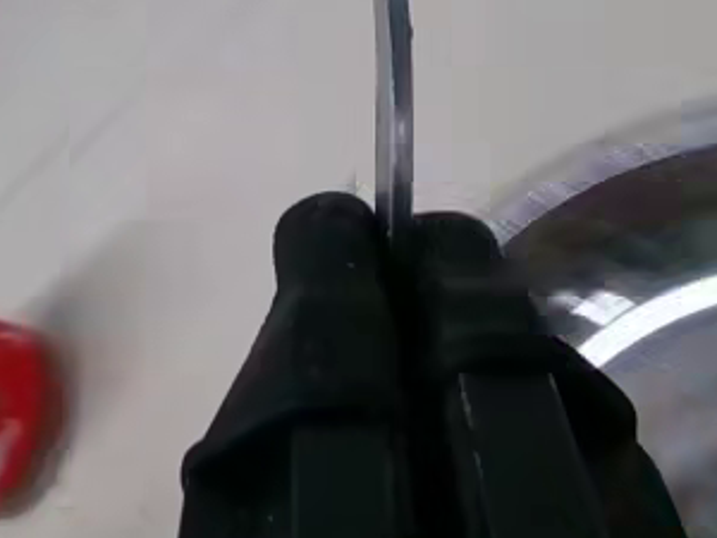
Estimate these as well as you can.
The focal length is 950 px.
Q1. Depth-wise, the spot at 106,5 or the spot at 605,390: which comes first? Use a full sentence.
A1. Measured from the camera, the closer of the spot at 106,5 and the spot at 605,390 is the spot at 605,390.

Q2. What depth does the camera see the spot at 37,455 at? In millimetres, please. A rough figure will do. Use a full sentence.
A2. Relative to the camera, the spot at 37,455 sits at a depth of 266 millimetres.

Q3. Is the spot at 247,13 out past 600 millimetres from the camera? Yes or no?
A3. no

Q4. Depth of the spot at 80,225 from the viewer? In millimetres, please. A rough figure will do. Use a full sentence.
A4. The estimated depth of the spot at 80,225 from the camera is 293 millimetres.

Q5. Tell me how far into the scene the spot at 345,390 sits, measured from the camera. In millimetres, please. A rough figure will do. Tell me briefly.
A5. The depth of the spot at 345,390 is 66 millimetres.

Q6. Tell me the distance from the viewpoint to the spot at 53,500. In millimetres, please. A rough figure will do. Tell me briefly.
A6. The spot at 53,500 is at a depth of 255 millimetres.

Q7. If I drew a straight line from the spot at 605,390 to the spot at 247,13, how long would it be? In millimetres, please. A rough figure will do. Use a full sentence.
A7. The 3D distance between the spot at 605,390 and the spot at 247,13 comes to 223 millimetres.

